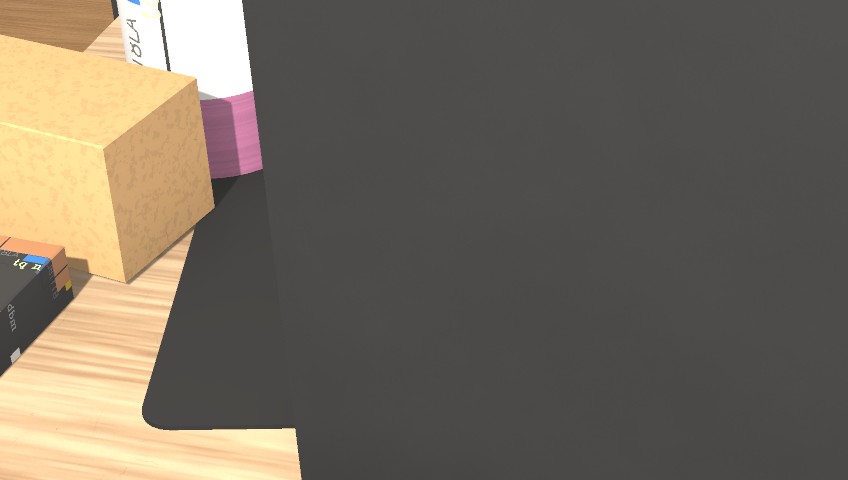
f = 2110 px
Question: Is the surface at [780, 385] less than 2000 millimetres out from the lens?
Answer: yep

Question: Could you estimate how far the surface at [273, 216] is from the camera? Use millimeters.
Answer: 689 millimetres

Question: How far is it from the surface at [15, 154] over to the surface at [454, 409]? Use millimeters.
Answer: 262 millimetres

Question: Compared with the surface at [116, 48], is the surface at [766, 458] farther from the camera?
Answer: nope

Question: How far is the surface at [273, 216] located from the surface at [766, 458]? Use millimeters.
Answer: 176 millimetres

Question: does the surface at [15, 154] exceed 2000 millimetres in distance from the camera
Answer: nope

Question: The surface at [116, 48] to the surface at [780, 385], how far? Use millimeters.
Answer: 519 millimetres

Question: depth from camera for the surface at [454, 409]
Use millimeters.
Answer: 703 millimetres

